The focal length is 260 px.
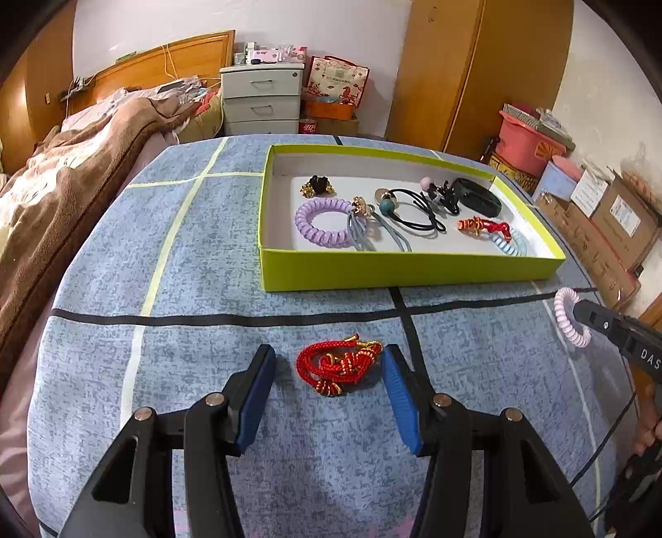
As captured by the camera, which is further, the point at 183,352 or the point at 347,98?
the point at 347,98

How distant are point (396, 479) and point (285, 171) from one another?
256 mm

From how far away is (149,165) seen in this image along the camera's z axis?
23.8cm

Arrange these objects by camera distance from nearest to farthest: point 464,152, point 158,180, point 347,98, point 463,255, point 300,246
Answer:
point 463,255 < point 300,246 < point 158,180 < point 464,152 < point 347,98

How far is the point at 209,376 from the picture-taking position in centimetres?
11.0

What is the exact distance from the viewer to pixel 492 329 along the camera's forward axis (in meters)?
0.146

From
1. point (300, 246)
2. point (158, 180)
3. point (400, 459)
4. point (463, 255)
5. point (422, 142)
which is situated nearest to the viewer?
point (400, 459)

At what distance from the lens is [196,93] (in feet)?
3.063

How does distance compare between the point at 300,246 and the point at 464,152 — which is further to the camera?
the point at 464,152

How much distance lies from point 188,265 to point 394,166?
0.714 ft

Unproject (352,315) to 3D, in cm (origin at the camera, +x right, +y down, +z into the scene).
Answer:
(1.4, 1.7, 14.3)

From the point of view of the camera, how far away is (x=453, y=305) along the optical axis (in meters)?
0.154

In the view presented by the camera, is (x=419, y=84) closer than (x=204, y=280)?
No

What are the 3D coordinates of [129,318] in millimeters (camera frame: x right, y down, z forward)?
(-120, 20, 120)

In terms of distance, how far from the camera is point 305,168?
232 millimetres

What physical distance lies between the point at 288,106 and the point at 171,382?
50.73 inches

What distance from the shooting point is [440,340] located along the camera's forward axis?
137mm

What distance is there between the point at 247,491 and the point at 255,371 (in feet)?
0.190

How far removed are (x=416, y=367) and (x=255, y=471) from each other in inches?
3.80

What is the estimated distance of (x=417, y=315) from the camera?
5.74 inches

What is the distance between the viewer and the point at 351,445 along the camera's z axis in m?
0.099

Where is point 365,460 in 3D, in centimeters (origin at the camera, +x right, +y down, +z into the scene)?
(1.7, 7.9, 9.5)

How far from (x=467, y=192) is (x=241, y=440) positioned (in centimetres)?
28.2
